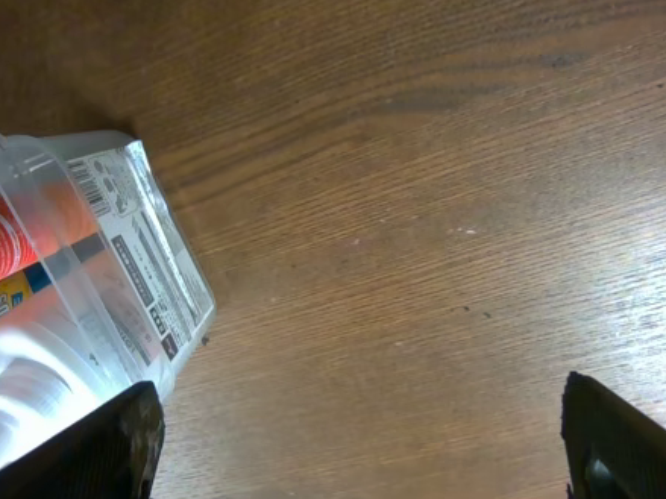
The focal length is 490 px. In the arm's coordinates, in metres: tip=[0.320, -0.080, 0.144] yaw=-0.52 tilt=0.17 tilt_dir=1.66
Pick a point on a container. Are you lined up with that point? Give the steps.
Container: at (102, 334)
Going straight down, the gripper lands at: (376, 211)
Gap right in the image: about -0.092 m
Gap up in the image: about -0.024 m
Image right, in the arm's axes = (cos(yaw), sin(yaw)) = (cos(-0.52), sin(-0.52)) = (0.868, -0.497)
Image up, in the arm's axes = (-sin(yaw), cos(yaw)) = (0.497, 0.868)
Move = gap right * image right + gap up * image up = -0.092 * (0.868, -0.497) + (-0.024) * (0.497, 0.868) = (-0.092, 0.025) m
Target = tip + move = (0.320, -0.080) + (-0.092, 0.025) = (0.228, -0.055) m
Distance to move = sqrt((-0.092)^2 + 0.025^2) = 0.095 m
Lined up (within 0.02 m)? 0.095 >= 0.02, so no
